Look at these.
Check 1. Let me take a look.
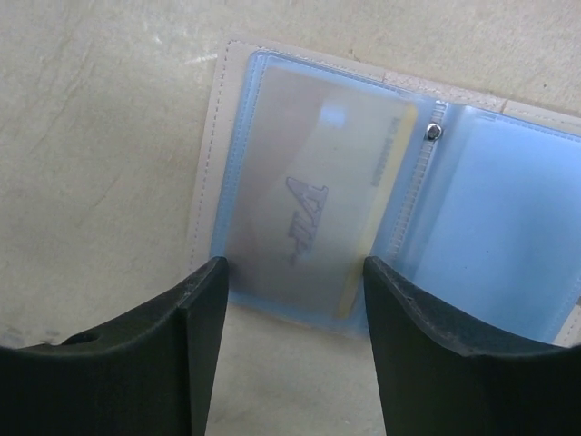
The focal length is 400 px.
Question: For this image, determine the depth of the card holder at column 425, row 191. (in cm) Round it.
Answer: 14 centimetres.

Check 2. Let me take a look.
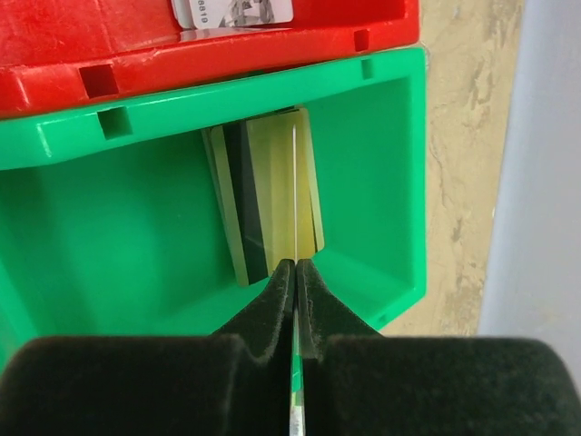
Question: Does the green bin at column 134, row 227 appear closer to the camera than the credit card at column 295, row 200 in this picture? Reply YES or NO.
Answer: YES.

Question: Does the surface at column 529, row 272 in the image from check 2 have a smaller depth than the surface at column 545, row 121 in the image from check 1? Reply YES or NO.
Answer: NO.

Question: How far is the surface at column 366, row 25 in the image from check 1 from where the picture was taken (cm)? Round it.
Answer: 14 centimetres.

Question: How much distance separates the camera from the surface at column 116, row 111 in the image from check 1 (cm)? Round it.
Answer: 15 centimetres.

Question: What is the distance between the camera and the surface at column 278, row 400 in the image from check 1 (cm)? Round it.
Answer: 18 centimetres.

